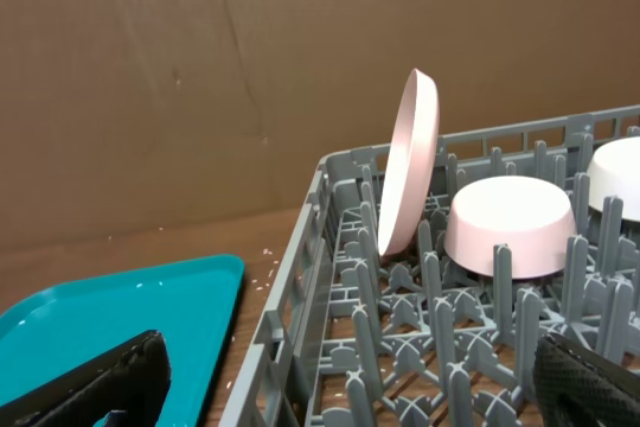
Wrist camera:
Moving straight along its axis, the tool tip reaches the level of the bowl at (510, 209) after 221 millimeters.
The teal tray at (172, 298) is positioned to the gripper's left.
Centering the tool tip on the bowl at (510, 209) calls for a sideways translation of 132 millimeters right.
